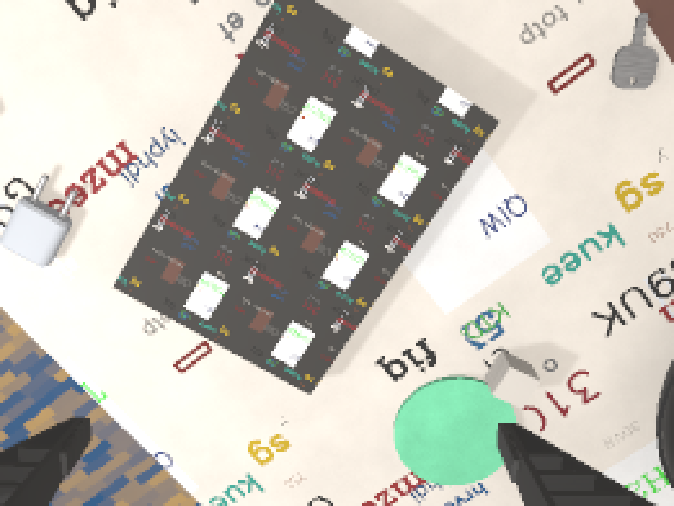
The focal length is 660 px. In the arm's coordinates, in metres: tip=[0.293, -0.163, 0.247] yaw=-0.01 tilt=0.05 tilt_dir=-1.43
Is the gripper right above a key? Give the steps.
Key: at (636, 60)
Where the gripper would land: (318, 189)
Error right in the picture ≈ 0.184 m
Error up in the picture ≈ 0.075 m
Picture right, in the arm's axes = (cos(yaw), sin(yaw)) = (cos(-0.01), sin(-0.01)) = (1.000, -0.010)
Picture up, in the arm's axes = (-sin(yaw), cos(yaw)) = (0.010, 1.000)
Move = error right · picture right + error up · picture up = 0.184 · (1.000, -0.010) + 0.075 · (0.010, 1.000) = (0.185, 0.073) m
Goal = tip + move = (0.293, -0.163) + (0.185, 0.073) = (0.478, -0.090) m
Length of the move = √(0.185² + 0.073²) = 0.199 m
Lined up (within 0.02 m)? 0.199 ≥ 0.02, so no
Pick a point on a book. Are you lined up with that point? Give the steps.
Book: at (303, 192)
Where the gripper would land: (318, 189)
Error right in the picture ≈ -0.008 m
Error up in the picture ≈ -0.002 m
Picture right, in the arm's axes = (cos(yaw), sin(yaw)) = (cos(-0.01), sin(-0.01)) = (1.000, -0.010)
Picture up, in the arm's axes = (-sin(yaw), cos(yaw)) = (0.010, 1.000)
Move = error right · picture right + error up · picture up = -0.008 · (1.000, -0.010) + (-0.002) · (0.010, 1.000) = (-0.008, -0.002) m
Goal = tip + move = (0.293, -0.163) + (-0.008, -0.002) = (0.285, -0.165) m
Length of the move = √((-0.008)² + (-0.002)²) = 0.008 m
Lined up (within 0.02 m)? 0.008 < 0.02, so yes
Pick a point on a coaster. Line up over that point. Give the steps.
Coaster: at (450, 429)
Where the gripper would land: (318, 189)
Error right in the picture ≈ 0.092 m
Error up in the picture ≈ -0.173 m
Picture right, in the arm's axes = (cos(yaw), sin(yaw)) = (cos(-0.01), sin(-0.01)) = (1.000, -0.010)
Picture up, in the arm's axes = (-sin(yaw), cos(yaw)) = (0.010, 1.000)
Move = error right · picture right + error up · picture up = 0.092 · (1.000, -0.010) + (-0.173) · (0.010, 1.000) = (0.090, -0.174) m
Goal = tip + move = (0.293, -0.163) + (0.090, -0.174) = (0.383, -0.337) m
Length of the move = √(0.090² + (-0.174)²) = 0.196 m
Lined up already (within 0.02 m)? 0.196 ≥ 0.02, so no
